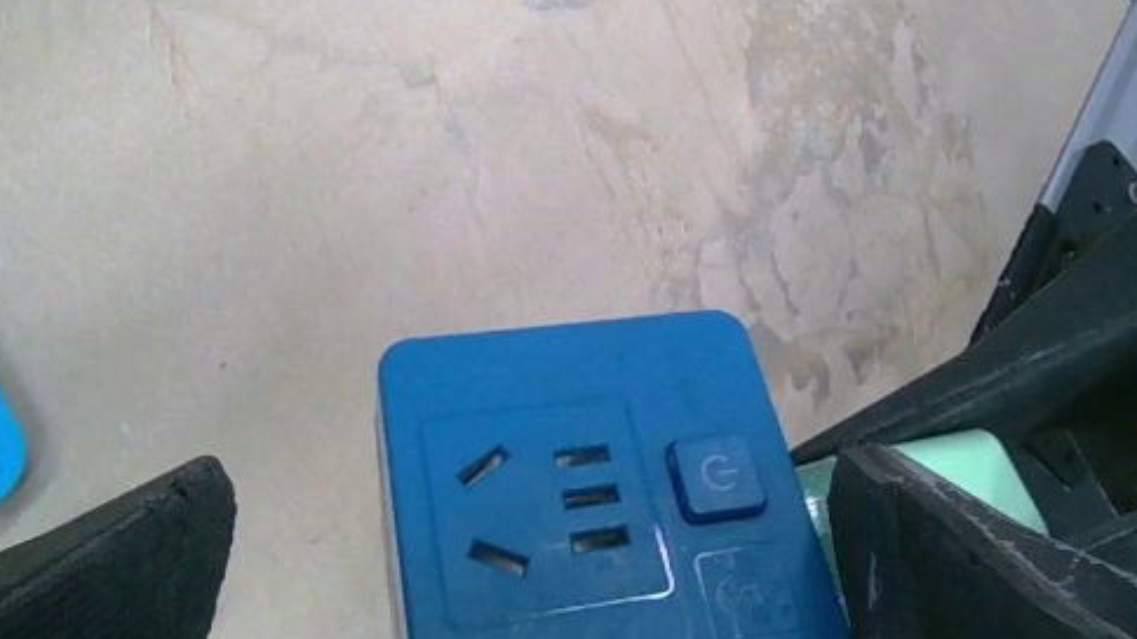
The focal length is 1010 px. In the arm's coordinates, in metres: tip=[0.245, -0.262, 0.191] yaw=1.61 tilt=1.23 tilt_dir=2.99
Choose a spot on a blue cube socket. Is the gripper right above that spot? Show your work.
Blue cube socket: pixel (616, 607)
Spot straight below the gripper: (546, 463)
Gap right in the image ≈ 0.004 m
Gap up in the image ≈ -0.020 m
Image right, in the arm's axes = (cos(yaw), sin(yaw)) = (cos(1.61), sin(1.61)) = (-0.039, 0.999)
Image up, in the arm's axes = (-sin(yaw), cos(yaw)) = (-0.999, -0.039)
Move = gap right × image right + gap up × image up = 0.004 × (-0.039, 0.999) + (-0.020) × (-0.999, -0.039) = (0.020, 0.005) m
Target = tip + move = (0.245, -0.262) + (0.020, 0.005) = (0.265, -0.257) m
Distance to move = √(0.020² + 0.005²) = 0.021 m
Lined up (within 0.02 m)? 0.021 ≥ 0.02, so no
